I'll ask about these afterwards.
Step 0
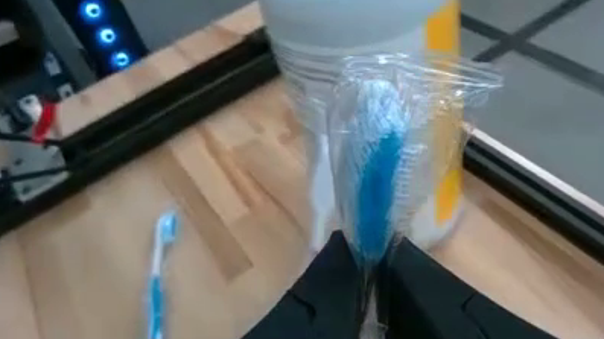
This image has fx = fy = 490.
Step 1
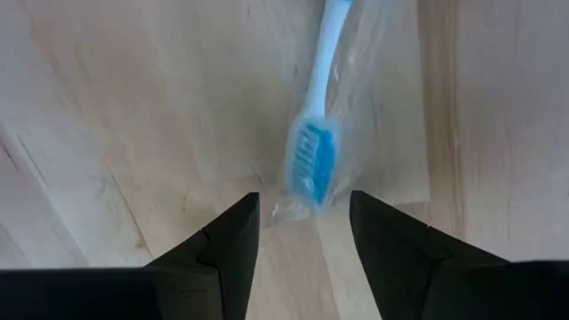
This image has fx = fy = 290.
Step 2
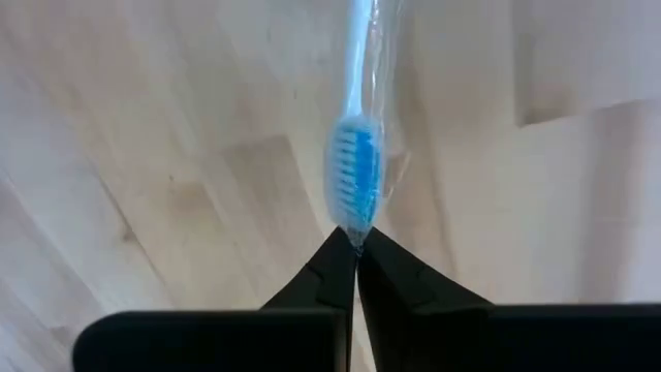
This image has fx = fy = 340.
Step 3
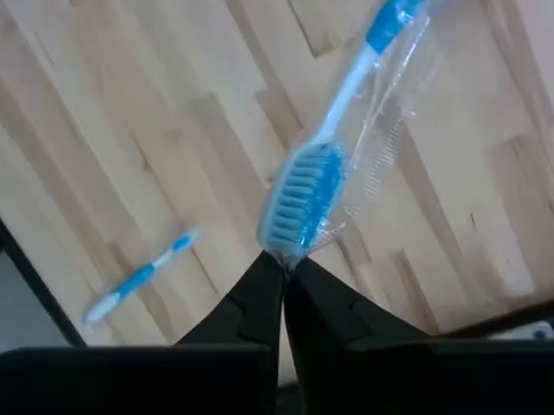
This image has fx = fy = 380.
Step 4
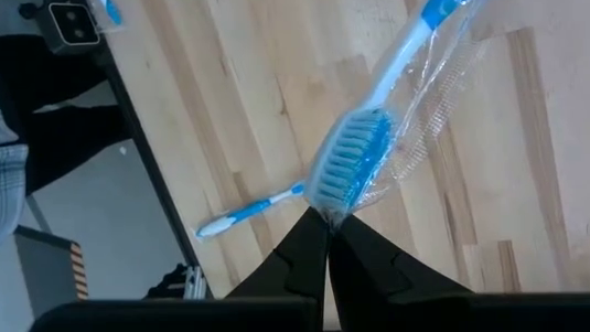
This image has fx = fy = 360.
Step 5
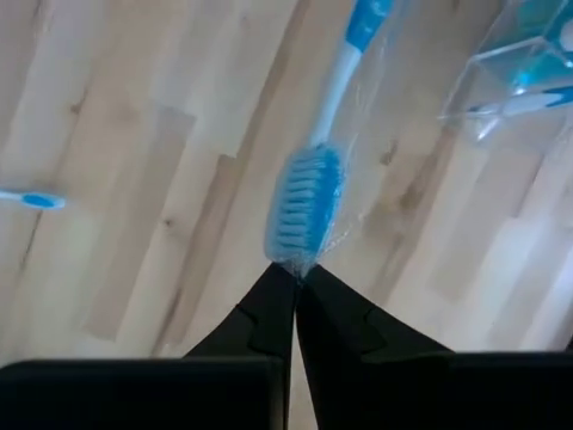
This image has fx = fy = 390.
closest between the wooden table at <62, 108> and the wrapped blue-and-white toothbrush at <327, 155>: The wrapped blue-and-white toothbrush
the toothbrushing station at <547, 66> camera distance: 0.30 meters
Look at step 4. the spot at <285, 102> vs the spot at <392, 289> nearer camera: The spot at <392, 289>
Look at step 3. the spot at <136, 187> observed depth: 0.36 meters
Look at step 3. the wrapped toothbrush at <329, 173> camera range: 0.10 meters
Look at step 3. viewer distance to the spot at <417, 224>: 0.34 meters
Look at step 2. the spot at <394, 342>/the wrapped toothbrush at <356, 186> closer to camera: The spot at <394, 342>
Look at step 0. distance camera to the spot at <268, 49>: 0.58 meters
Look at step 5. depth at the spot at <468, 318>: 0.41 meters
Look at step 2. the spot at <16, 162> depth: 0.15 meters
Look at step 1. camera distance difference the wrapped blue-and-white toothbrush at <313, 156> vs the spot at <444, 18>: 0.02 meters
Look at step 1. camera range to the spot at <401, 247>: 0.07 meters
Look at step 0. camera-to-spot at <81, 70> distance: 1.60 meters
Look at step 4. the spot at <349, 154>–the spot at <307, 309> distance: 0.06 meters
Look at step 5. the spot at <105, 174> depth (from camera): 0.32 meters
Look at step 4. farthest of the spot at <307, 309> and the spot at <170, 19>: The spot at <170, 19>
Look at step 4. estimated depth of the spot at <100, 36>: 0.40 meters
